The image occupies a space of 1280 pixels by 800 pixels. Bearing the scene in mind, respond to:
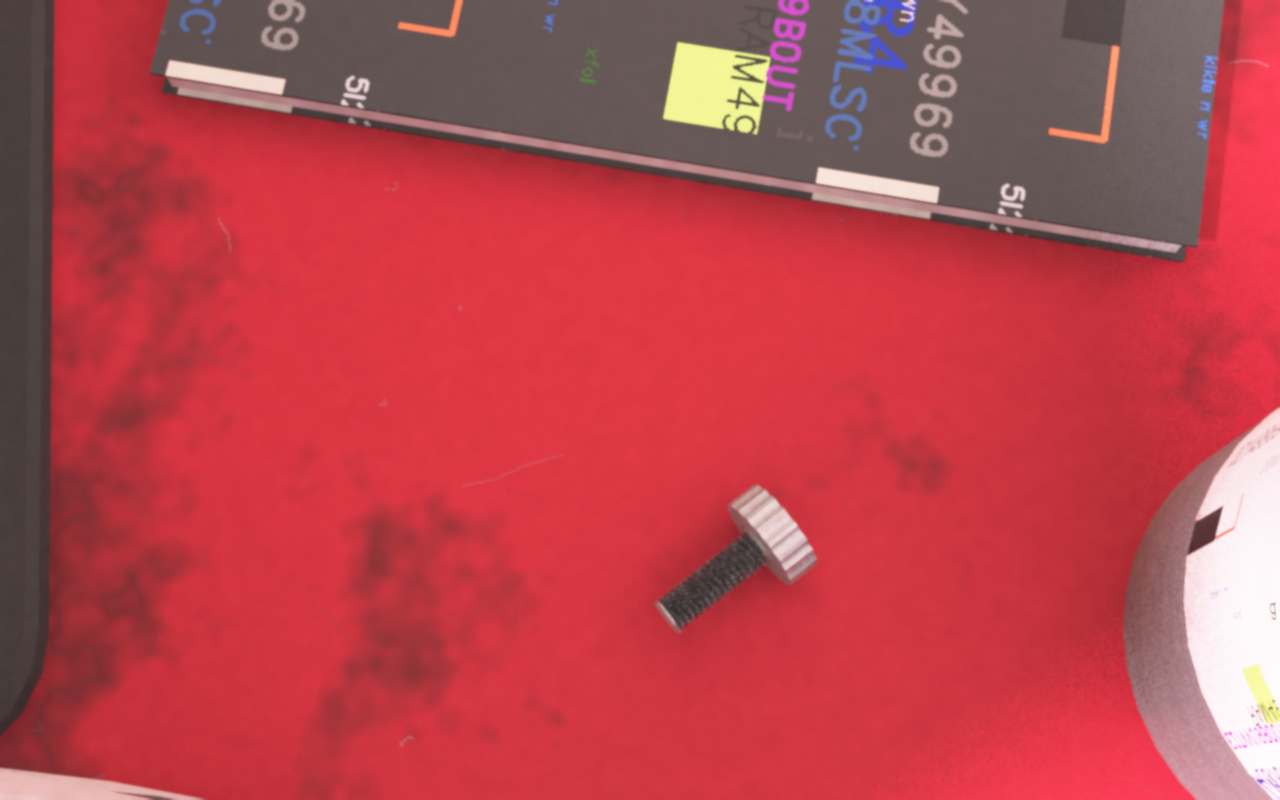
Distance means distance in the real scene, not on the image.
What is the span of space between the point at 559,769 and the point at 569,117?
0.424 feet

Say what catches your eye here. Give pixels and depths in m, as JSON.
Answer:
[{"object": "bolt", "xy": [742, 558], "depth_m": 0.329}]

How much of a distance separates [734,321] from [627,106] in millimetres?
49

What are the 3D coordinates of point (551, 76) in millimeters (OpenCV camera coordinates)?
(-18, -66, 356)

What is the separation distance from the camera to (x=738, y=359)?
1.152 ft

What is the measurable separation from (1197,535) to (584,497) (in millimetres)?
116

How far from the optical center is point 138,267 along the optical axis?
14.05 inches

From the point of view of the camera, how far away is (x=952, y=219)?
35.7 cm

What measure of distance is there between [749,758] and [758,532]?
44 mm

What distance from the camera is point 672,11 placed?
0.359m

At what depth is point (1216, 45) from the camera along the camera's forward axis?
356 millimetres

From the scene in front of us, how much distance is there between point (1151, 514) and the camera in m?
0.343

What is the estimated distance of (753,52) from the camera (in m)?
0.357

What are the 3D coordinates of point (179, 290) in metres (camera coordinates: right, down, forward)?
(-0.094, -0.022, 0.356)

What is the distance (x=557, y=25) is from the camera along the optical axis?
35.9 centimetres
